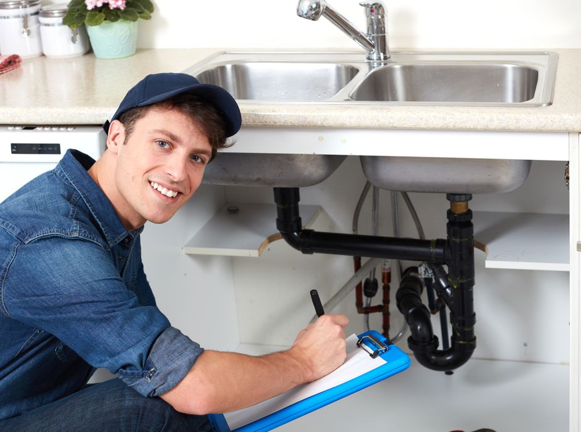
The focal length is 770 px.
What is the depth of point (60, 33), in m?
2.156
